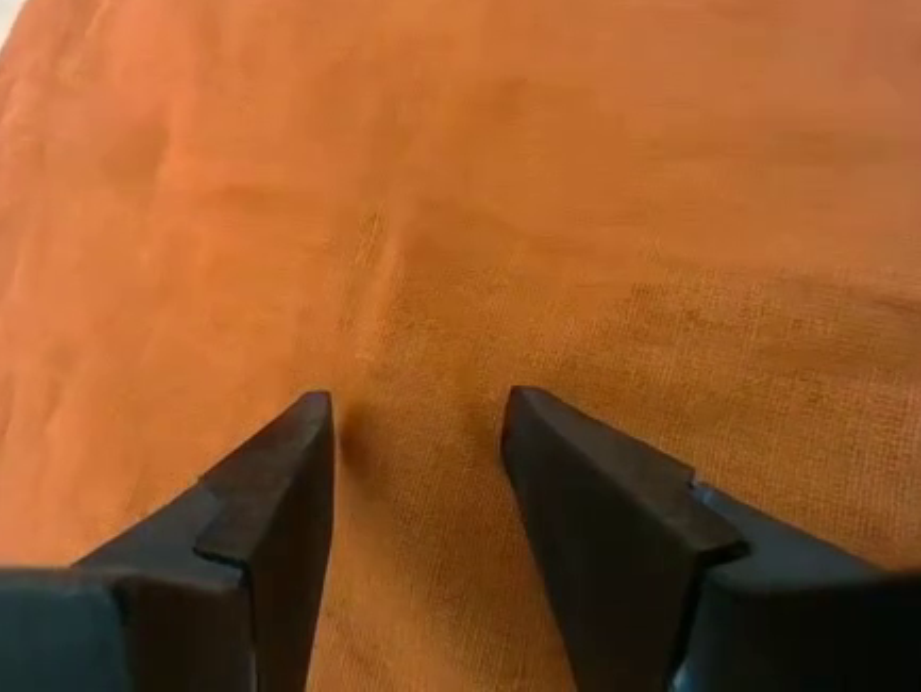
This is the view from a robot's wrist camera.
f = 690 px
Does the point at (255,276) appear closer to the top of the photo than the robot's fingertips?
yes
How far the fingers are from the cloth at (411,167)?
48 millimetres
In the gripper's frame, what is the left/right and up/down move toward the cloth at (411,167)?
left: 1 millimetre; up: 38 millimetres
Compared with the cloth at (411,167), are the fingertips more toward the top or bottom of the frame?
bottom
